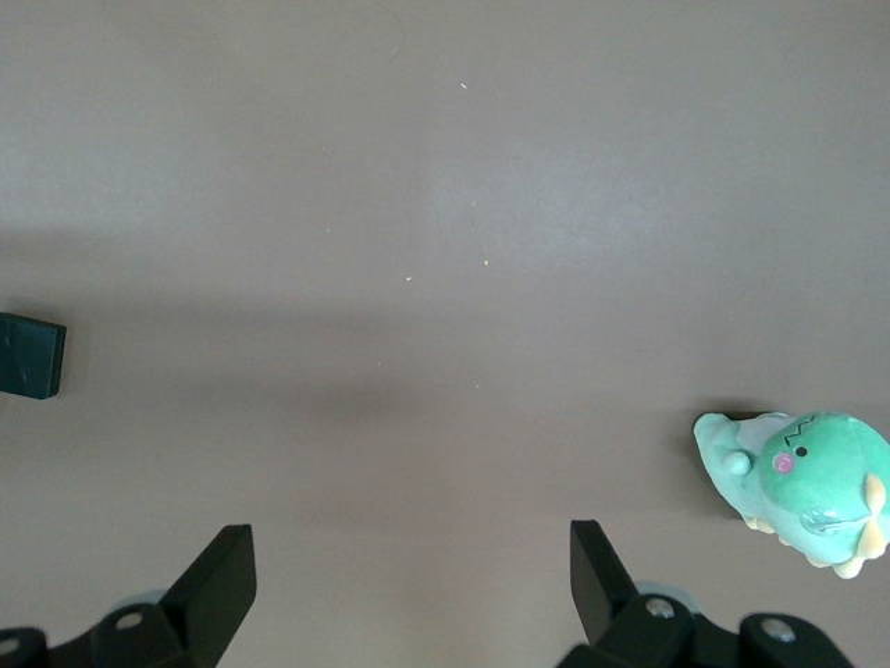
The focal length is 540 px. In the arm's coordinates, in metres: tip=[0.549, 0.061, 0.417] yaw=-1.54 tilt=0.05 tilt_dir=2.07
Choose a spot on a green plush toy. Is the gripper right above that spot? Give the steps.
Green plush toy: at (804, 479)
Spot straight below the gripper: (451, 337)
Gap right in the picture ≈ 0.288 m
Gap up in the picture ≈ -0.097 m
Picture right, in the arm's axes = (cos(yaw), sin(yaw)) = (cos(-1.54), sin(-1.54)) = (0.031, -1.000)
Picture up, in the arm's axes = (-sin(yaw), cos(yaw)) = (1.000, 0.031)
Move = gap right × picture right + gap up × picture up = 0.288 × (0.031, -1.000) + (-0.097) × (1.000, 0.031) = (-0.088, -0.291) m
Target = tip + move = (0.549, 0.061) + (-0.088, -0.291) = (0.461, -0.230) m
Length of the move = √((-0.088)² + (-0.291)²) = 0.304 m
Lined up (within 0.02 m)? 0.304 ≥ 0.02, so no
